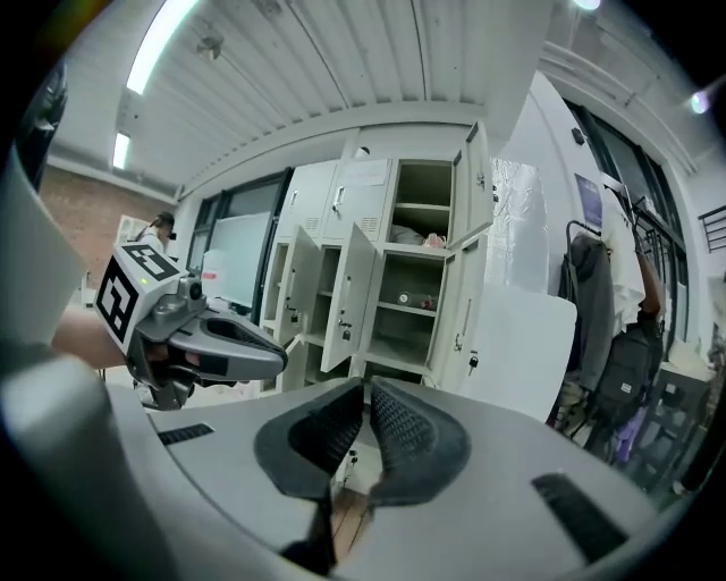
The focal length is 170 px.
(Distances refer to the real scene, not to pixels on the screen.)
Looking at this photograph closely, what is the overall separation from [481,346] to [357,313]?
0.51 m

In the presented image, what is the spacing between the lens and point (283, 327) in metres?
0.55

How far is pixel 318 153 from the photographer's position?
5.228 feet

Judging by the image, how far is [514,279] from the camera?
1.892 ft

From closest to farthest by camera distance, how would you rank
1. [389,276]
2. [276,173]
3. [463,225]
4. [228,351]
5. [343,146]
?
[228,351] → [463,225] → [389,276] → [343,146] → [276,173]

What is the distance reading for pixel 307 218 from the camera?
80.7cm

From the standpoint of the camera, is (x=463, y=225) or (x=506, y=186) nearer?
(x=463, y=225)

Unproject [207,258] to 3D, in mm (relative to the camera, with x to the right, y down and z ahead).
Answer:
(-1655, -355, 1421)

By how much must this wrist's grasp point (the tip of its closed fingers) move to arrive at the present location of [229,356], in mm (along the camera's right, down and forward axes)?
(-106, 2, 11)

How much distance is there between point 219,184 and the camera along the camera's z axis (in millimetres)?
2215

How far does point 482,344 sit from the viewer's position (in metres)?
0.59

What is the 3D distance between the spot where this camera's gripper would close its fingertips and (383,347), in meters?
0.74

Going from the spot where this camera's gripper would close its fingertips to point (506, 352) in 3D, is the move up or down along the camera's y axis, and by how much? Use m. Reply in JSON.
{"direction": "down", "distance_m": 0.175}

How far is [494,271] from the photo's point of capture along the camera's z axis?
60.8 cm

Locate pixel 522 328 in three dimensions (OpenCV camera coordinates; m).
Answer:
(0.613, 0.143, 0.522)

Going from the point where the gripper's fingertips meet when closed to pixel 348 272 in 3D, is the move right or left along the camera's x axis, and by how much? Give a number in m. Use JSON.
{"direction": "left", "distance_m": 0.037}

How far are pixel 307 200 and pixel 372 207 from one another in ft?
1.21

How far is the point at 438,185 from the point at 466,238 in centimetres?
52.6

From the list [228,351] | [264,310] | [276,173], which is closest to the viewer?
[228,351]

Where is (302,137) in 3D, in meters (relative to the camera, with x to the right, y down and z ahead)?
(-0.682, -1.692, 1.455)

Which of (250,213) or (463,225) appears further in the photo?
(250,213)

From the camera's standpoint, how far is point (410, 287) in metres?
1.03

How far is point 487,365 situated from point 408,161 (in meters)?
0.94

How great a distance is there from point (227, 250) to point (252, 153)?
56.79 inches

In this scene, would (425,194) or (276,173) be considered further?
(276,173)

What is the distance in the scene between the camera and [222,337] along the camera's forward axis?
129 millimetres

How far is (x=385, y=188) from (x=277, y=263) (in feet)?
2.22
